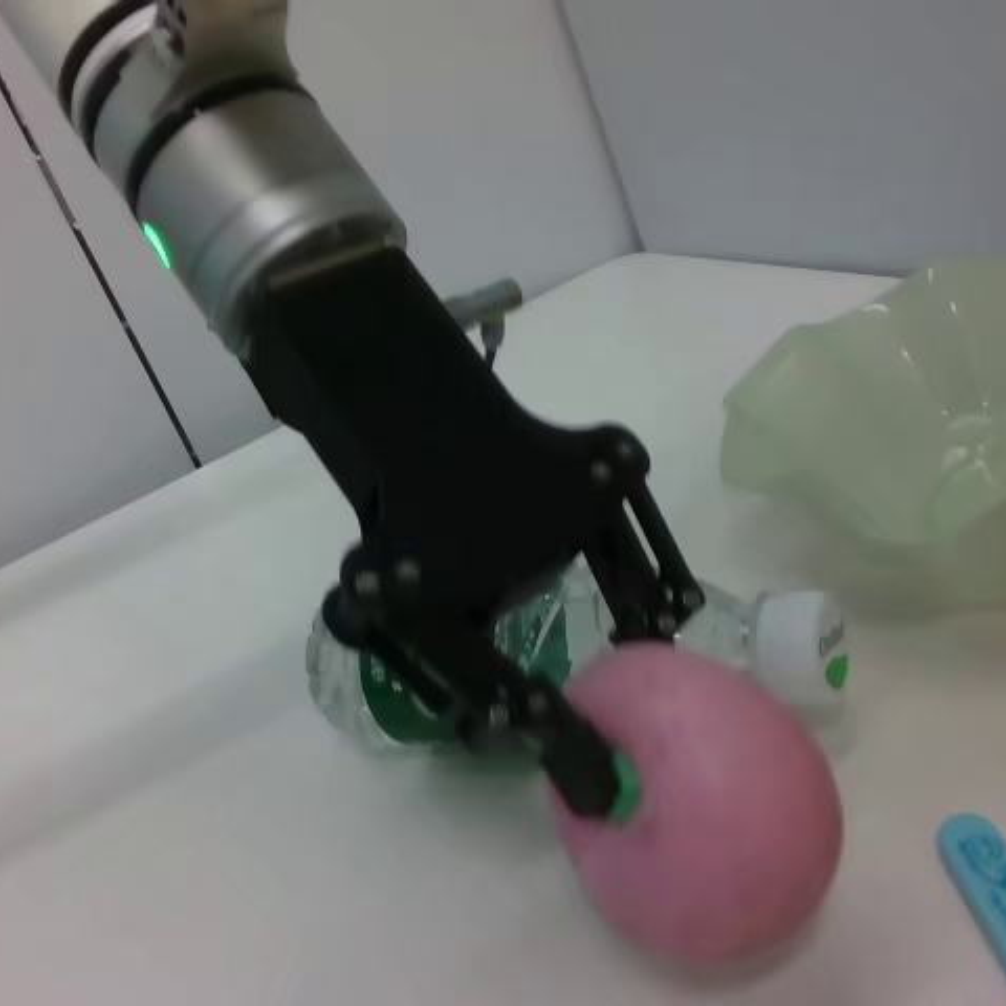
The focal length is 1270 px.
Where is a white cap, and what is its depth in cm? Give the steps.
Pixel: (801, 659)
Edges: (753, 653), (847, 653)
Span in pixels = 847 - 753 = 94 px
Real span ≈ 2.6 cm
Depth = focal length × real span / span in pixels = 1270 × 2.6 / 94 = 35.1 cm
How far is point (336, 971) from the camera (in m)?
0.363
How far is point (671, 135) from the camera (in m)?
0.804
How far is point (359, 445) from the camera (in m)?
0.291
